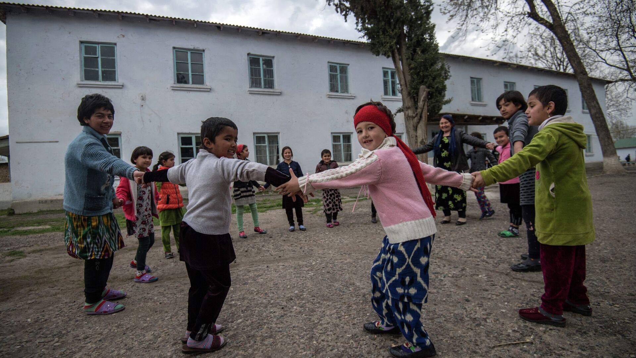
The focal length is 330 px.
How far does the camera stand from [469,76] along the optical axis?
1953 cm

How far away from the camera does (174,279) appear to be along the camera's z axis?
3842mm

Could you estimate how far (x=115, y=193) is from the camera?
3.59 m

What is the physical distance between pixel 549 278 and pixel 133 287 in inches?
156

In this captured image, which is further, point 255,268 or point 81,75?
point 81,75

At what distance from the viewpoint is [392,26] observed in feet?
41.7

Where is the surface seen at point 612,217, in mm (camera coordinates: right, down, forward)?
(5222, 677, 5844)

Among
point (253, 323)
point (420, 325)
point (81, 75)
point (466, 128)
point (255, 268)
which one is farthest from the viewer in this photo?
point (466, 128)

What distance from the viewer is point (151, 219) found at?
4.16m

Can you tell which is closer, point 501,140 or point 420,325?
point 420,325

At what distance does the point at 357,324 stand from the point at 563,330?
1.42 metres

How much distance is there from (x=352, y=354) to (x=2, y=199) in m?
17.7

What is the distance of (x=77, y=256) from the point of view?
2818 millimetres

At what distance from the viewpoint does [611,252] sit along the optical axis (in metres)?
3.90

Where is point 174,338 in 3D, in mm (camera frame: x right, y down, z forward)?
(-1068, 1189, 2461)

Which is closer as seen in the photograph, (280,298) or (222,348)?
(222,348)

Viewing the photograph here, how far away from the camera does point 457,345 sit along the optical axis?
7.13ft

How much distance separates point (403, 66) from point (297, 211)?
30.9 feet

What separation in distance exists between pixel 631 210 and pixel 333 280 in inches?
258

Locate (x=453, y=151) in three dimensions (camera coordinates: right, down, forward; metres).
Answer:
(2.30, -0.47, 5.59)

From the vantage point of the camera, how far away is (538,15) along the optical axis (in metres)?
14.0

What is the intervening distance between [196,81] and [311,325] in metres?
12.9

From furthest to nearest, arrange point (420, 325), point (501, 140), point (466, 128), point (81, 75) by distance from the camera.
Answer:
point (466, 128) > point (81, 75) > point (501, 140) > point (420, 325)
